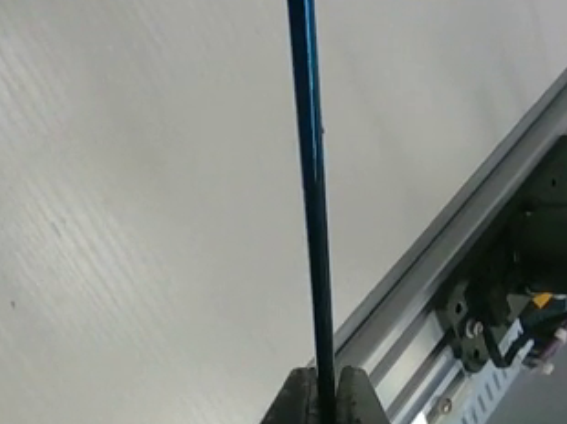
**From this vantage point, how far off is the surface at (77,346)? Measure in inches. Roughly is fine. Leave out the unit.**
11

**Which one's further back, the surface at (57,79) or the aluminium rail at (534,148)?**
aluminium rail at (534,148)

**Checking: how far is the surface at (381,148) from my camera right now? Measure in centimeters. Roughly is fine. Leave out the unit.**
40

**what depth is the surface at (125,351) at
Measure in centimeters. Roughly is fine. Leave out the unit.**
30

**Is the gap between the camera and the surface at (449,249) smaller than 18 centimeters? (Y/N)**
N

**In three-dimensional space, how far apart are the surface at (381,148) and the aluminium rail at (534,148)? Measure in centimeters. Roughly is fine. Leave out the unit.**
17

